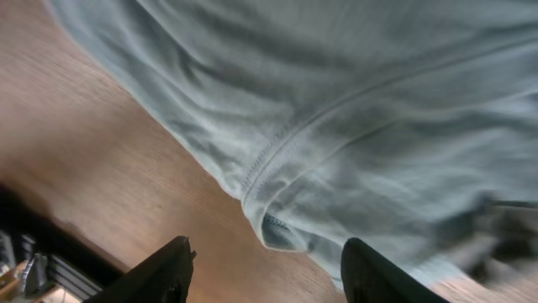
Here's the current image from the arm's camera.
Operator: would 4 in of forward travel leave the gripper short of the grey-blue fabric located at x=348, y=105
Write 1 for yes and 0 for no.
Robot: 0
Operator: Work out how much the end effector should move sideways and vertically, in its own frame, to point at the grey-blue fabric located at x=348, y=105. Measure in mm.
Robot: right: 38 mm; up: 38 mm
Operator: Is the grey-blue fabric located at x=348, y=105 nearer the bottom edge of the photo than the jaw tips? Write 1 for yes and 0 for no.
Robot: 0
